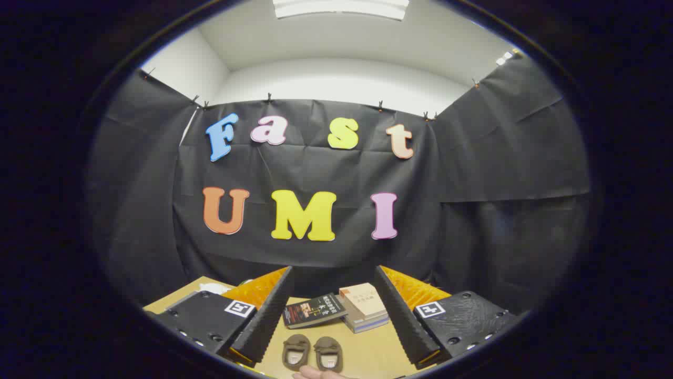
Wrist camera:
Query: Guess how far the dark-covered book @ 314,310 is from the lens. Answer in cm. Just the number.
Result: 51.7
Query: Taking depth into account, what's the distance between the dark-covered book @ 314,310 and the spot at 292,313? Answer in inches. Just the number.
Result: 3.9
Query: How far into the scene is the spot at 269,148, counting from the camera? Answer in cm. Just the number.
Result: 95.2
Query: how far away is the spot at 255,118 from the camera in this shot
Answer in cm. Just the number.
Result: 97.6
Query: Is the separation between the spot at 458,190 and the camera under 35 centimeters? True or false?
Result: false
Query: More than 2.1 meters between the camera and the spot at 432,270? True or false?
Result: false
